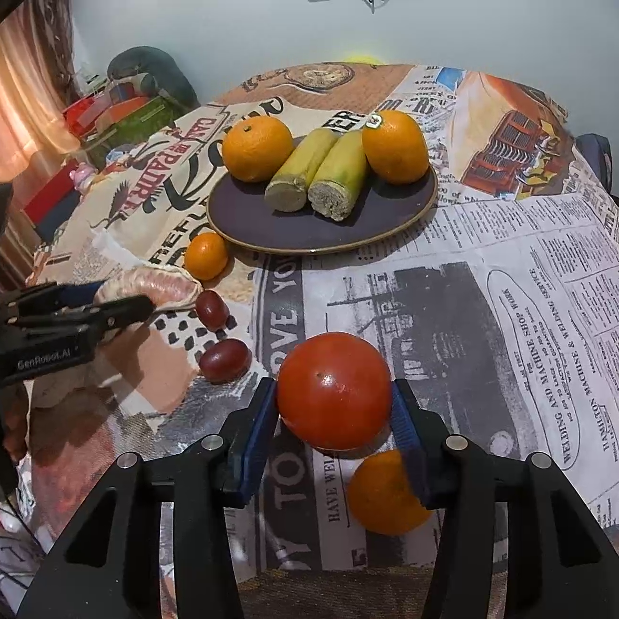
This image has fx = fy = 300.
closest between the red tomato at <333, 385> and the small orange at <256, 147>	red tomato
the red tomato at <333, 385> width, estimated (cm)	4.3
